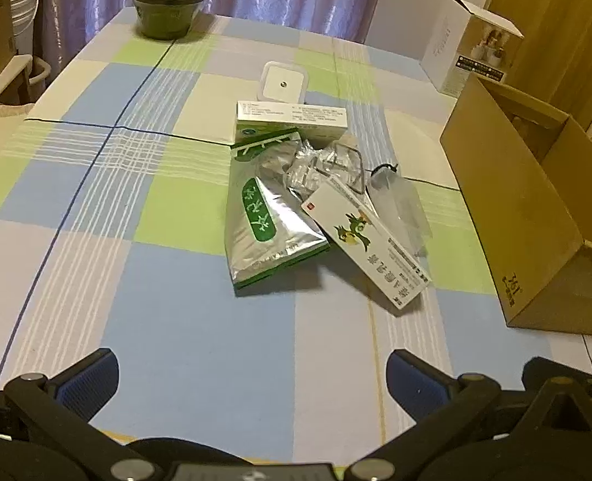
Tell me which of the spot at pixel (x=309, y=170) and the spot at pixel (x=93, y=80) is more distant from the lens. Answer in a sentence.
The spot at pixel (x=93, y=80) is further away.
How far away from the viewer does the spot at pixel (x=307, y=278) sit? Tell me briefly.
Around 36.6 cm.
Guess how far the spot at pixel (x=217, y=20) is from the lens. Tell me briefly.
74.0 cm or so.
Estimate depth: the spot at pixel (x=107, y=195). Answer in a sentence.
I'd say 37.4 cm.
